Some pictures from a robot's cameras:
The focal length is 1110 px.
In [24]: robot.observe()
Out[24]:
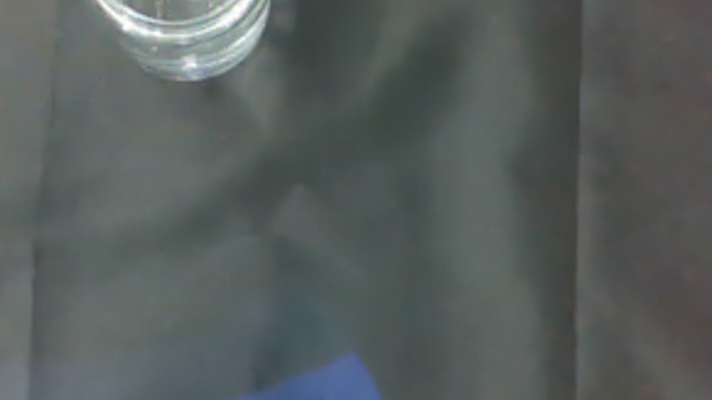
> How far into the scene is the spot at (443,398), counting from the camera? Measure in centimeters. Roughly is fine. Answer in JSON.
{"estimate_cm": 44}
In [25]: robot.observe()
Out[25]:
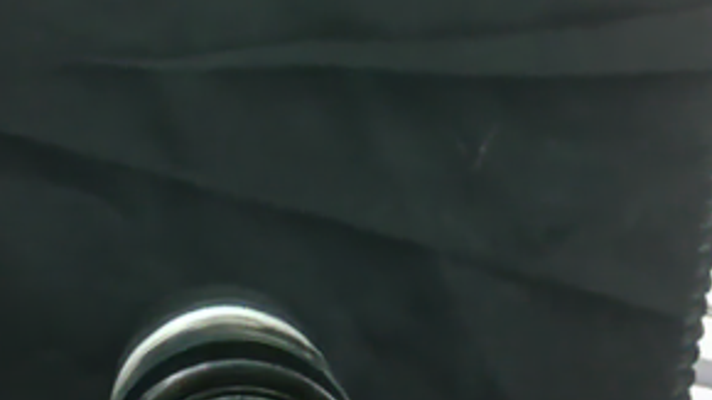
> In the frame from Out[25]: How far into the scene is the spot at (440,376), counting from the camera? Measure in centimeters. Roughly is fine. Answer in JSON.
{"estimate_cm": 36}
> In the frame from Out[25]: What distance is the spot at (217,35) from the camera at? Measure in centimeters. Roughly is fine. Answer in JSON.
{"estimate_cm": 34}
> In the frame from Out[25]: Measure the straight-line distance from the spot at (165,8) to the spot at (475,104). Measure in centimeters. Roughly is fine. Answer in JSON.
{"estimate_cm": 10}
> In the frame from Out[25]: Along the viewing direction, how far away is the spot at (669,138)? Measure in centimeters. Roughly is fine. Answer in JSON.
{"estimate_cm": 37}
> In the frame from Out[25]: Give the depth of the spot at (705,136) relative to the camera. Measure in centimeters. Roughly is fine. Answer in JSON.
{"estimate_cm": 38}
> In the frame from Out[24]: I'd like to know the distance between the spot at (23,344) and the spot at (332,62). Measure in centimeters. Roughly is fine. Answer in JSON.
{"estimate_cm": 16}
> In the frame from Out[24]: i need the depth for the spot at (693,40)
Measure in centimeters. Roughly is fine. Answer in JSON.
{"estimate_cm": 44}
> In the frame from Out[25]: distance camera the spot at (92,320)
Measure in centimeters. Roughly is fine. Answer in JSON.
{"estimate_cm": 34}
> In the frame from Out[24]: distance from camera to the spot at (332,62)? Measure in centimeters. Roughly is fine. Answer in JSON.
{"estimate_cm": 43}
